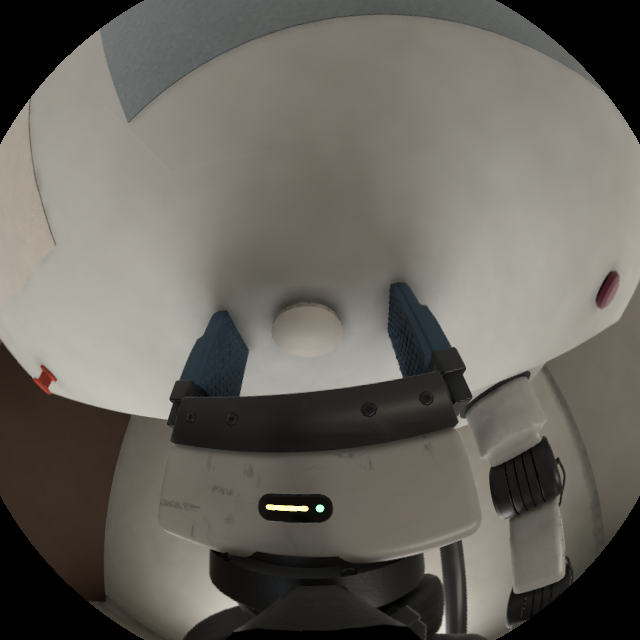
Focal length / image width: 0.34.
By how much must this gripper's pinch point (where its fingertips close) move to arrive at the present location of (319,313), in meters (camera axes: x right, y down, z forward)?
(0.005, -0.004, -0.016)

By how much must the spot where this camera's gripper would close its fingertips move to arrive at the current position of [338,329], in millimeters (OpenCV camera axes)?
(16, 5, -8)

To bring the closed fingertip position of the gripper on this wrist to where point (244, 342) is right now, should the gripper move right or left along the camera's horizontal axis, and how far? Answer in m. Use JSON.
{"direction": "left", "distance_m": 0.045}

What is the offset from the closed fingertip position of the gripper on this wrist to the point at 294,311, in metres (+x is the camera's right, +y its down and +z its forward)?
(-0.008, -0.005, -0.017)

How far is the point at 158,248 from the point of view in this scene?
9.2cm

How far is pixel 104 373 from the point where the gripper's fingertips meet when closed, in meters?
0.281

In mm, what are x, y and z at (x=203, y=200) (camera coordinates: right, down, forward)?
(-53, -54, 80)

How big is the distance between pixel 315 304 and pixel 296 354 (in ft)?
0.123

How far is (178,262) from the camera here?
0.326 feet

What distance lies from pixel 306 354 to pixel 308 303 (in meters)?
0.036

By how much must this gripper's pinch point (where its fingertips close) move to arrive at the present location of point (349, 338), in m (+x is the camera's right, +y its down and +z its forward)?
(0.025, 0.012, 0.012)

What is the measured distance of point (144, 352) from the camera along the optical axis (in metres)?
0.149

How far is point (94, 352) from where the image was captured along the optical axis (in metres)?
0.151

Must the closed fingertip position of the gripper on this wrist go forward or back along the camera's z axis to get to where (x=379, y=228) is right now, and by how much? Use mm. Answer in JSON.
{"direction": "back", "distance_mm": 37}

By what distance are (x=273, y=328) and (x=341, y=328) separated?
3.9 cm

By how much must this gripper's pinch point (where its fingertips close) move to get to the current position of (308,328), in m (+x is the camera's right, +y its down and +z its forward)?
(-0.001, 0.004, -0.012)

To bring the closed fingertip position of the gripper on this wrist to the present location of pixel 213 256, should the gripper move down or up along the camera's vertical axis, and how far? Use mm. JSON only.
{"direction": "up", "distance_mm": 33}

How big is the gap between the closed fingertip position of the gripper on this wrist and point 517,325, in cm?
18.8

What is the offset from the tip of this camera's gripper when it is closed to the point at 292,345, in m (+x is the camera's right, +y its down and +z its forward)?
(-0.011, 0.015, -0.003)

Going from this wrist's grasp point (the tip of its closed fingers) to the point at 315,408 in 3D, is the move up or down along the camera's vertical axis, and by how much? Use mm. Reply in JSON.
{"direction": "down", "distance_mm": 26}
